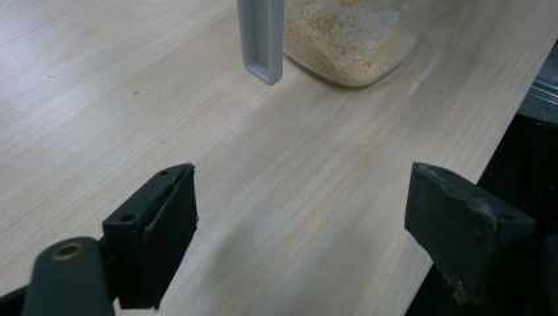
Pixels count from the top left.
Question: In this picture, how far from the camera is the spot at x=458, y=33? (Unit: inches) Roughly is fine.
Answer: about 7 inches

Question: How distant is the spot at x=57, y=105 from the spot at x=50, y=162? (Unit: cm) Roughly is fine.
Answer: about 4 centimeters

